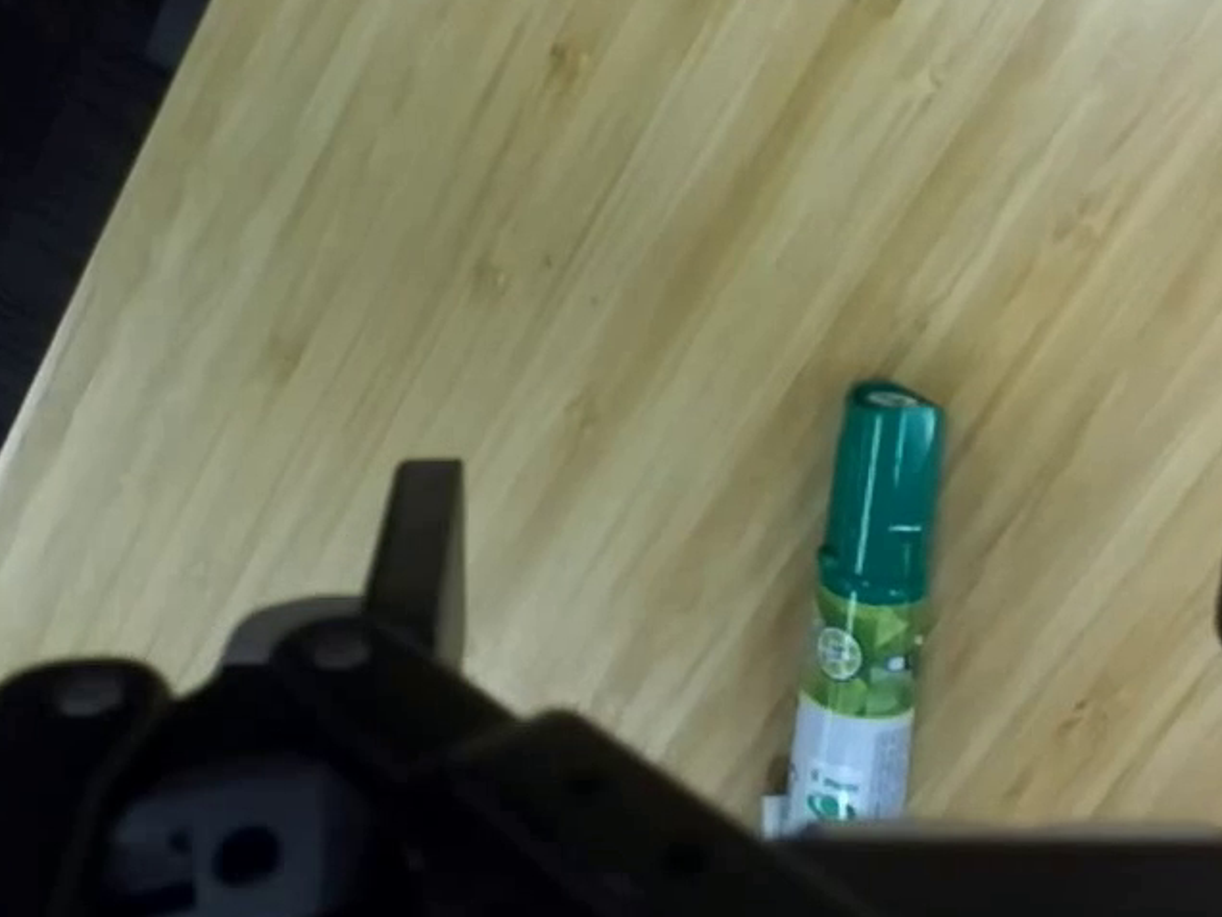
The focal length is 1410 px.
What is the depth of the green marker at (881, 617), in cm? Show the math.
Physical size ≈ 1.9 cm
Endpoints: (818, 605), (927, 626)
Size in pixels = √((927 - 818)² + (626 - 605)²) = 111 px
Depth = focal length · physical size / size in pixels = 1410 · 1.9 / 111 = 24.1 cm
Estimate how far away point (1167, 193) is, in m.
0.238
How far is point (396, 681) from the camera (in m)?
0.111
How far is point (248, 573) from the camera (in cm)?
27.4
